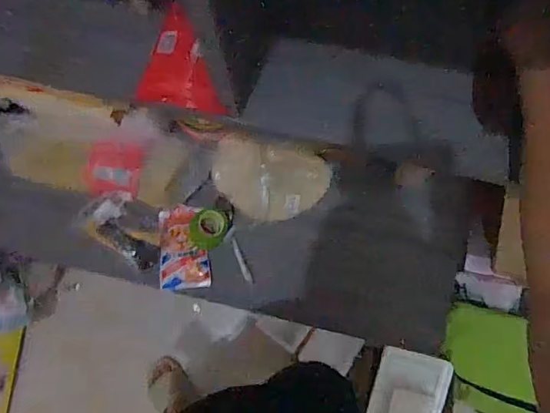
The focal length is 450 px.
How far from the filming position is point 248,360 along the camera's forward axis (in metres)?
1.288

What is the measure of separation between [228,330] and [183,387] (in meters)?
0.218

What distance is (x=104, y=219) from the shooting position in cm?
87.4

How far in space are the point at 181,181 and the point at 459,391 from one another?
2.748 ft

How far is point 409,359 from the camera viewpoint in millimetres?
1046

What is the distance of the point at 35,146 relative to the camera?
3.027 feet

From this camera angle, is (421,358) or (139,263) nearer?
(139,263)

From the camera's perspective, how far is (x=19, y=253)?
4.001 ft

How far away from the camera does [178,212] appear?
0.894 metres

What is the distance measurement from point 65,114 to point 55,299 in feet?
2.082

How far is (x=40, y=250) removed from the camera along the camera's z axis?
1.267 metres

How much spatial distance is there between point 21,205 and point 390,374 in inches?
40.75

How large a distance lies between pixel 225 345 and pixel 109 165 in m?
0.675

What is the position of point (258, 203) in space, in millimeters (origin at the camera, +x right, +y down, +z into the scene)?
(-34, -5, 884)

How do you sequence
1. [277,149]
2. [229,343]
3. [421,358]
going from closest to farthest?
[277,149], [421,358], [229,343]

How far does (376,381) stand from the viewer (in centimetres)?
105.4

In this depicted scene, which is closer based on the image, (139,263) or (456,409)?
(139,263)

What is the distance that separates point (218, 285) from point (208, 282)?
0.069 feet

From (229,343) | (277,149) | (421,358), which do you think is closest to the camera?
(277,149)

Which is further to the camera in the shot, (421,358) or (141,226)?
(421,358)

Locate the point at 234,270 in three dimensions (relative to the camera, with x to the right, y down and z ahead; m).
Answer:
(-0.082, 0.129, 0.897)

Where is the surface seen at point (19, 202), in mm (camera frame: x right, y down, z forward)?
(-679, -11, 1192)

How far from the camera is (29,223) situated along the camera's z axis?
48.26 inches
